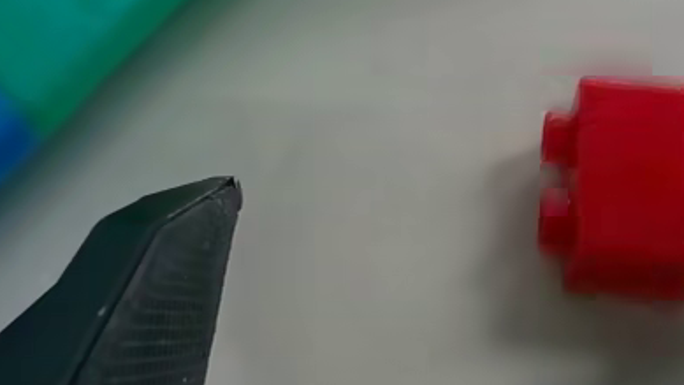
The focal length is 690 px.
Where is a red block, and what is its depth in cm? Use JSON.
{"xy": [633, 187], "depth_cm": 10.3}
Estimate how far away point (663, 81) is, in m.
0.130
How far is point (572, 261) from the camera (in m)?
0.105
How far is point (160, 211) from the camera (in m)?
0.079
